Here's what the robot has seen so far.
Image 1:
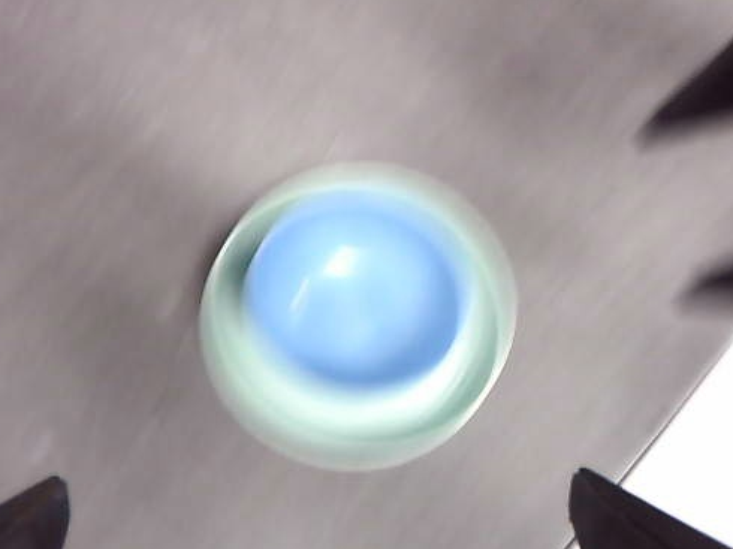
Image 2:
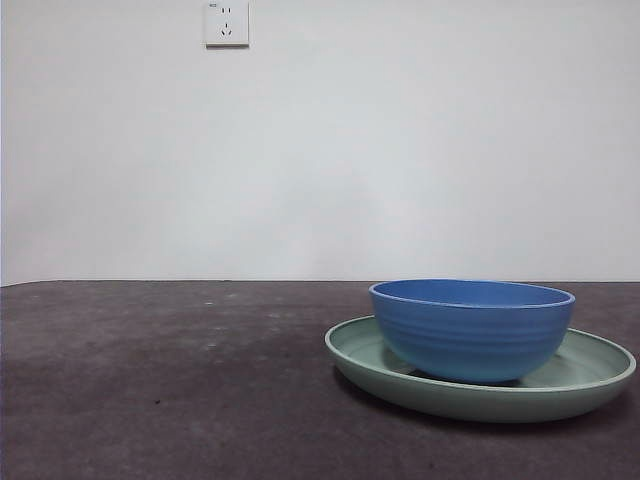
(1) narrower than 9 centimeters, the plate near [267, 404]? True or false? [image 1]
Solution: false
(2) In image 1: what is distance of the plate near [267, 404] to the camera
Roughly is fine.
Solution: 45 centimeters
